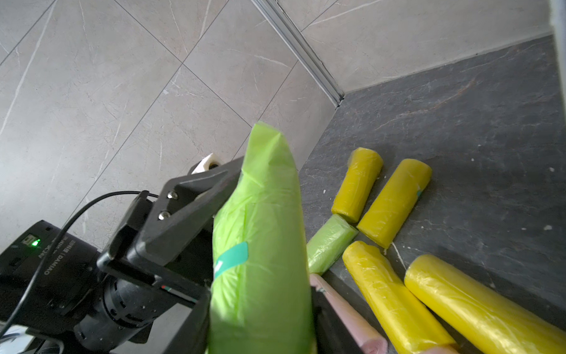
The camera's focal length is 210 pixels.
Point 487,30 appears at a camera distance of 403 millimeters.
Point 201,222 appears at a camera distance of 120 millimeters.
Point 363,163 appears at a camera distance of 416 millimeters.
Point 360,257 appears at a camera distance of 313 millimeters.
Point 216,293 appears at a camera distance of 77 millimeters.
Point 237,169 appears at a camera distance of 127 millimeters.
